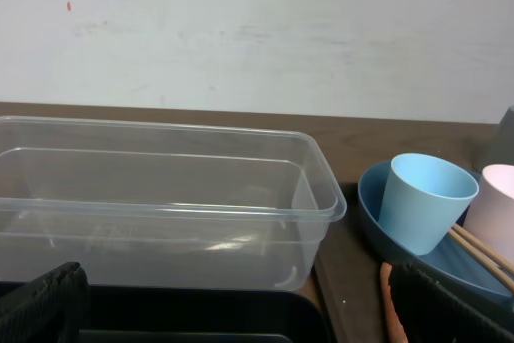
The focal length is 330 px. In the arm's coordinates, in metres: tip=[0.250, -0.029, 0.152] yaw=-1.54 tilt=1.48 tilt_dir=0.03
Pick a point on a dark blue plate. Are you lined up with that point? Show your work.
Dark blue plate: at (449, 262)
Spot straight below the gripper: below the image
Gap right in the image: about 0.228 m
Gap up in the image: about 0.161 m
Image right, in the arm's axes = (cos(yaw), sin(yaw)) = (cos(-1.54), sin(-1.54)) = (0.031, -1.000)
Image up, in the arm's axes = (-sin(yaw), cos(yaw)) = (1.000, 0.031)
Move = gap right * image right + gap up * image up = 0.228 * (0.031, -1.000) + 0.161 * (1.000, 0.031) = (0.168, -0.223) m
New position = tip + move = (0.250, -0.029) + (0.168, -0.223) = (0.418, -0.252) m
Distance to move = sqrt(0.168^2 + (-0.223)^2) = 0.279 m
Lined up (within 0.02 m)? 0.279 >= 0.02, so no
